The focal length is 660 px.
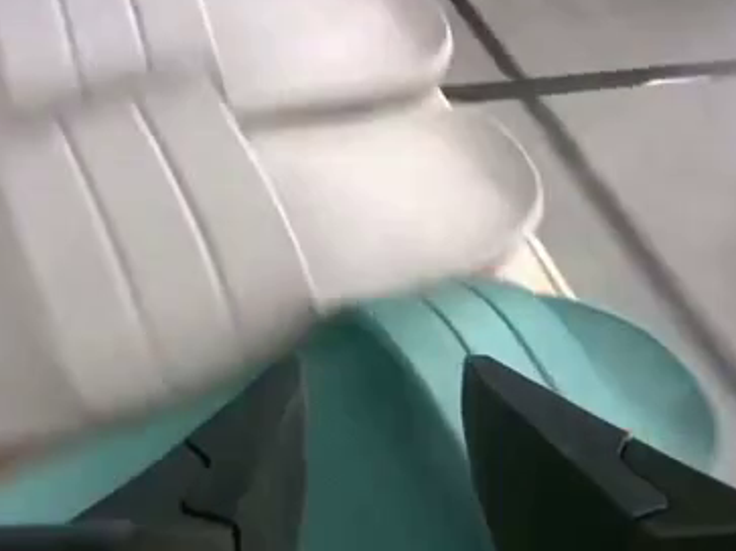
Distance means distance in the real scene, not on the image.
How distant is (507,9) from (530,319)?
207.3 centimetres

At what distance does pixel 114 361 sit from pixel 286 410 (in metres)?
0.114

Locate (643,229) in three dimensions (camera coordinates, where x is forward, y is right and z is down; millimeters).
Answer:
(1685, 690, -116)

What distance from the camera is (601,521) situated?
6.7 cm

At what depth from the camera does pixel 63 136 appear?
202 millimetres

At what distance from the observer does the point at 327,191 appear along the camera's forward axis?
0.797 ft

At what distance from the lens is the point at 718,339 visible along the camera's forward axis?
155.8 cm

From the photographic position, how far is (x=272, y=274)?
0.193 meters

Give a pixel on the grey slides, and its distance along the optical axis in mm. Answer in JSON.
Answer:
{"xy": [159, 193], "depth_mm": 192}

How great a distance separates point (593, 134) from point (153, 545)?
1.953 meters

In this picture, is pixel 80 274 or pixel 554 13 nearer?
pixel 80 274

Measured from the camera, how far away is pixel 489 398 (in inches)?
3.71

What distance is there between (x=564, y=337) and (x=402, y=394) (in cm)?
5.6

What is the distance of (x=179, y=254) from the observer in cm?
18.6

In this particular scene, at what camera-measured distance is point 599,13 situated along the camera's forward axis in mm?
2195

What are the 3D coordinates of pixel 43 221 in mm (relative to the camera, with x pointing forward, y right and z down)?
(185, -94, -16)

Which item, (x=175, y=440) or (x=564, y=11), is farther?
(x=564, y=11)
